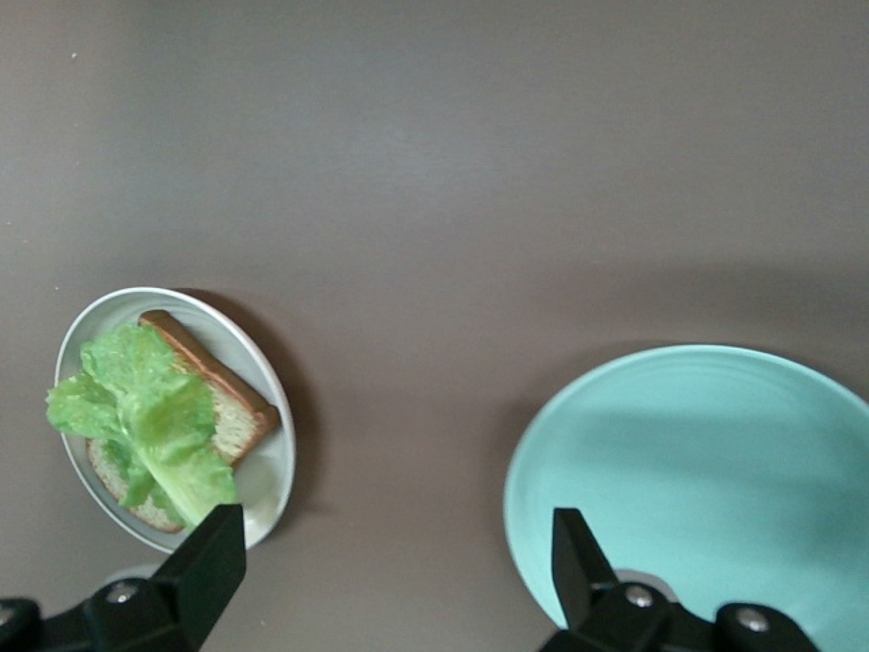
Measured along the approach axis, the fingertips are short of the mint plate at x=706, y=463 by 11.3 cm.
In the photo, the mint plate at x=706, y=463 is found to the right of the gripper.
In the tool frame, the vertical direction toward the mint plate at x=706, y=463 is down.
